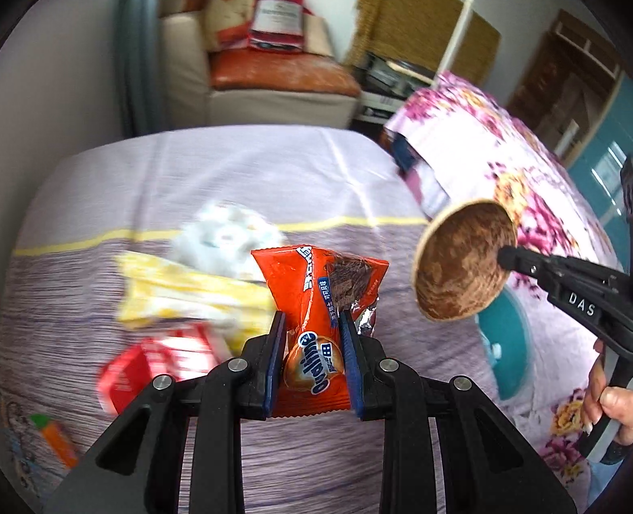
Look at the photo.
| the yellow wrapper near (177, 294) vs the crumpled white tissue near (225, 237) farther | The crumpled white tissue |
| Distance (point (426, 272), the yellow wrapper near (177, 294)) | 0.189 metres |
| range to the red packet near (156, 366) | 0.112 metres |
| depth of the orange Ovaltine wrapper near (318, 302) | 0.099 metres |
| point (241, 157)/point (355, 122) farther from lens | Point (355, 122) |
| estimated depth of point (447, 353) | 0.216 metres |
| depth reading for point (201, 84) | 0.669 metres |
| camera-to-point (426, 272) distance | 0.176 metres |
